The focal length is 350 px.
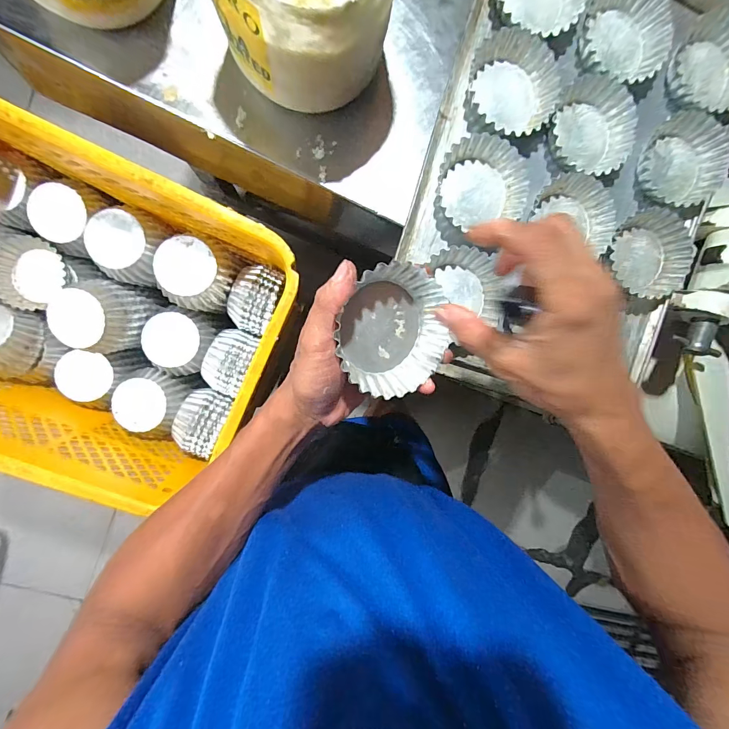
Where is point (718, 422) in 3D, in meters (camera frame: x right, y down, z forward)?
(0.539, 0.089, 0.538)

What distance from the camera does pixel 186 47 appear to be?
39.0 cm

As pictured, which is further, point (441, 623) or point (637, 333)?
point (637, 333)

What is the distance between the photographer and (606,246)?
39.2 cm

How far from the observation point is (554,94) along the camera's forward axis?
372 millimetres

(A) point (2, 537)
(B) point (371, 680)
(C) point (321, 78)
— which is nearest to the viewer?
(B) point (371, 680)

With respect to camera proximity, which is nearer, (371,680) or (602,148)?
(371,680)

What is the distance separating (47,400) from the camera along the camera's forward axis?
0.513 metres

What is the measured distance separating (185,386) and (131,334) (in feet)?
0.345

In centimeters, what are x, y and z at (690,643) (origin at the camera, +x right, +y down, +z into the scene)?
(22.4, 19.2, 24.3)

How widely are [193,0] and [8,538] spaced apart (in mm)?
1598

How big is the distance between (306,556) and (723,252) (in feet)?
1.977

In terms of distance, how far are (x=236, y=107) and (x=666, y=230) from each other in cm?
51.7

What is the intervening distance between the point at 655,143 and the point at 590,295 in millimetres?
385

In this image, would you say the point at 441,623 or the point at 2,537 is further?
the point at 2,537

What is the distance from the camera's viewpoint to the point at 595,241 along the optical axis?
40.8 centimetres

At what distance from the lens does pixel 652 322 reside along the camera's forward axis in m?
0.433

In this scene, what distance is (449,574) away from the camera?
0.264 metres

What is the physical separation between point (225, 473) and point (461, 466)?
4.071 ft

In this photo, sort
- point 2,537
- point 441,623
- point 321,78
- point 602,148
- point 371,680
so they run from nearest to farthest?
point 371,680 < point 441,623 < point 321,78 < point 602,148 < point 2,537

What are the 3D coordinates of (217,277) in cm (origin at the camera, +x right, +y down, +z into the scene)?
(-19.3, -11.5, 46.5)

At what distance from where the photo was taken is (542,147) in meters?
0.401

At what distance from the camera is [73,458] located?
1.377 ft
